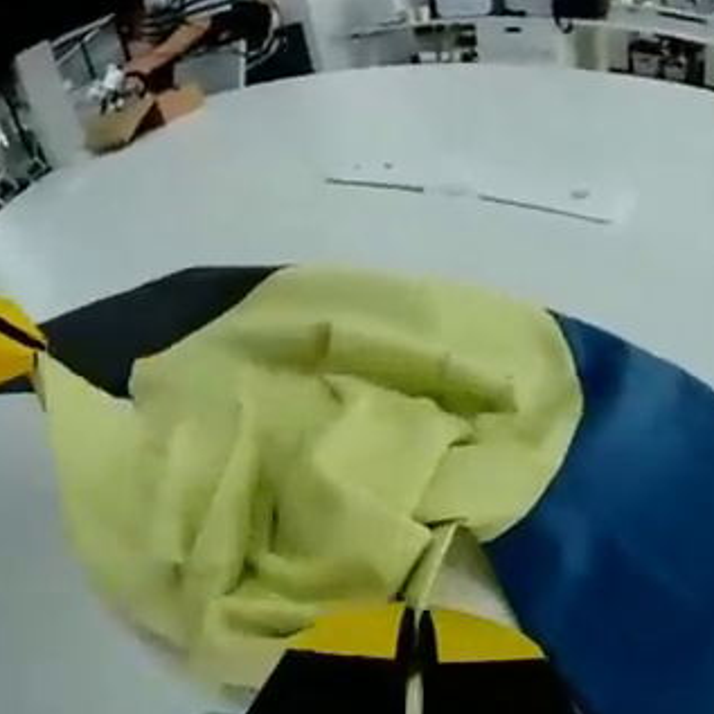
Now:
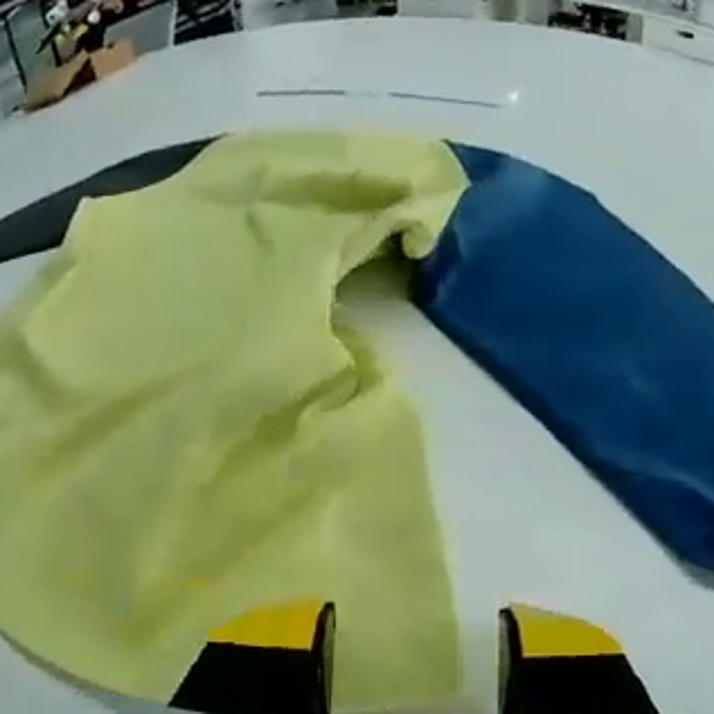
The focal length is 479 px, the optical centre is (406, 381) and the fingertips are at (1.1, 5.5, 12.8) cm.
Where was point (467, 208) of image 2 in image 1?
[581, 454]
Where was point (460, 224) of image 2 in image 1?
[570, 485]
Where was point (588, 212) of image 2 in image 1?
out of view
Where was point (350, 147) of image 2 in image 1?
[438, 309]
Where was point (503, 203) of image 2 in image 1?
[624, 444]
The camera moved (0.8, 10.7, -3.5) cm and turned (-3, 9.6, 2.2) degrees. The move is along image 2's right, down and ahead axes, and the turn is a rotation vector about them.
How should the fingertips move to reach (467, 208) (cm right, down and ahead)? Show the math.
In image 1: (581, 454)
Lens distortion: small
With the camera's turn undone = (581, 454) rotated by (3, -9.6, -2.2) degrees = (496, 421)
Disparity in y = 421 - 208 = 213 px
Pixels from centre = 421 - 381 = 40 px
Depth = (focal length × move down - pixels from centre × move ahead) / disparity = (479 × 10.7 - 40 × (-3.5)) / 213 = (5125.3 - (-140)) / 213 = 5265.3 / 213 = 24.7 cm
Right of the camera ≈ 3.3 cm
Down from the camera ≈ -9.4 cm
Offset = (right, down, depth) - fingertips = (3.3, -9.4, 24.7) - (1.1, 5.5, 12.8) = (2.2, -14.9, 11.9) cm
Between the fingers? no
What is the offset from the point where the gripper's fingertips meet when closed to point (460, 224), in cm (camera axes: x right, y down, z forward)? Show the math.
In image 1: (570, 485)
Lens distortion: small
With the camera's turn undone = (570, 485) rotated by (3, -9.6, -2.2) degrees = (486, 451)
Disparity in y = 451 - 224 = 227 px
Pixels from centre = 451 - 381 = 70 px
Depth = (focal length × move down - pixels from centre × move ahead) / disparity = (479 × 10.7 - 70 × (-3.5)) / 227 = (5125.3 - (-245)) / 227 = 5370.3 / 227 = 23.7 cm
Right of the camera ≈ 2.8 cm
Down from the camera ≈ -8.2 cm
Offset = (right, down, depth) - fingertips = (2.8, -8.2, 23.7) - (1.1, 5.5, 12.8) = (1.7, -13.7, 10.9) cm
Between the fingers? no
